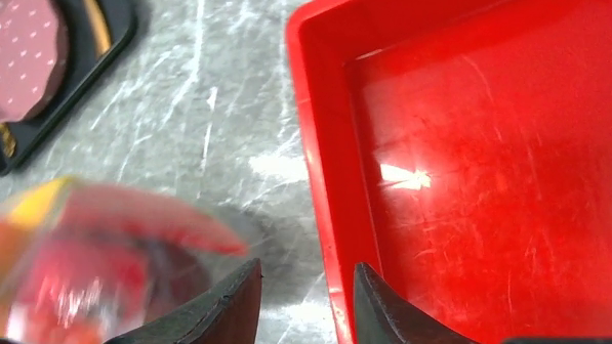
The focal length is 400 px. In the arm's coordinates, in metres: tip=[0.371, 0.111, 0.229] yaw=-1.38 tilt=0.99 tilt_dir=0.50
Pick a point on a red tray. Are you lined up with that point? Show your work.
Red tray: at (470, 105)
Going straight down, the gripper lands at: (422, 252)
Error right in the image ≈ 0.041 m
Error up in the image ≈ 0.120 m
Image right, in the arm's axes = (cos(yaw), sin(yaw)) = (cos(-1.38), sin(-1.38)) = (0.190, -0.982)
Image up, in the arm's axes = (-sin(yaw), cos(yaw)) = (0.982, 0.190)
Move = error right × image right + error up × image up = 0.041 × (0.190, -0.982) + 0.120 × (0.982, 0.190) = (0.126, -0.017) m
Target = tip + move = (0.371, 0.111) + (0.126, -0.017) = (0.497, 0.094) m
Length of the move = √(0.126² + (-0.017)²) = 0.127 m
Lined up (within 0.02 m)? 0.127 ≥ 0.02, so no
